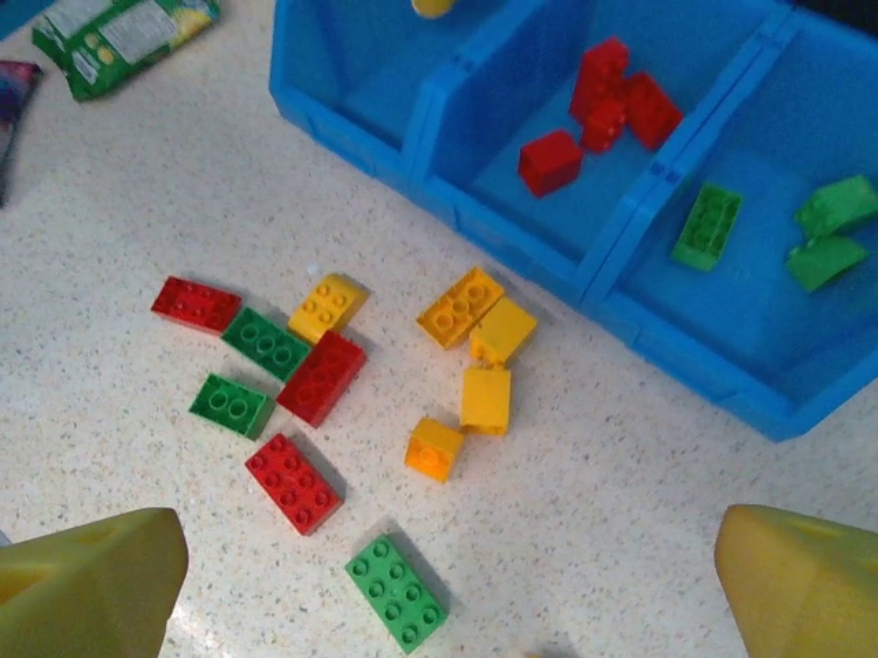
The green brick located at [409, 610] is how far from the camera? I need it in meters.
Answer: 0.32 m or so.
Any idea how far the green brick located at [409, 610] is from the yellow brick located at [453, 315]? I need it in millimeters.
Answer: Looks like 196 mm.
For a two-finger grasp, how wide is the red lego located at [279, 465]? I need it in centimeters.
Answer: About 3 cm, judging by the image.
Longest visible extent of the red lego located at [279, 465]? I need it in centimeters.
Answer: It comes to about 6 cm.
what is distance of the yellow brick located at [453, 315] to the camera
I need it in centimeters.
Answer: I'd estimate 39 cm.
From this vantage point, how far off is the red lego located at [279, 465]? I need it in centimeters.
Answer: I'd estimate 36 cm.
